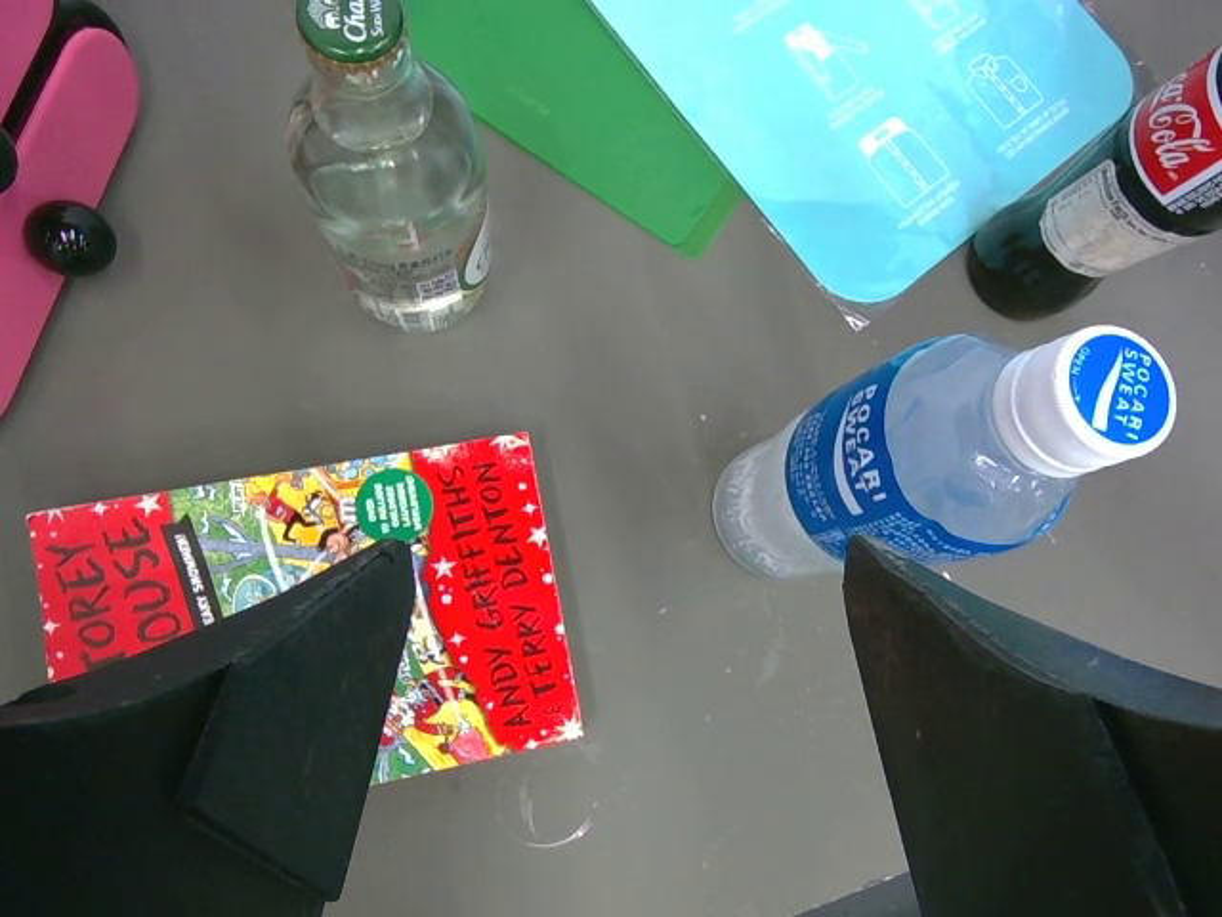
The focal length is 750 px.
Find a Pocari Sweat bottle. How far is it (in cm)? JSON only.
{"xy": [948, 457], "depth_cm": 18.5}
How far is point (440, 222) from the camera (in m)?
0.252
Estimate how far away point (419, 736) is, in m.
0.297
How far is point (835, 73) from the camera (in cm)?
40.1
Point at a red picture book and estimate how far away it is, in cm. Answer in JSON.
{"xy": [138, 572], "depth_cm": 29.2}
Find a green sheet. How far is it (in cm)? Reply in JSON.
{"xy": [541, 67], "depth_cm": 37.8}
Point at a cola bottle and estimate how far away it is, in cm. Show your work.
Position in the image: (1138, 195)
Opposite edges: (1086, 151), (1157, 253)
Apparent span = √((1157 - 1086)² + (253 - 151)²) = 124 px
Physical span ≈ 5.2 cm
Distance = focal length · physical span / apparent span = 750 · 5.2 / 124 = 31.5 cm
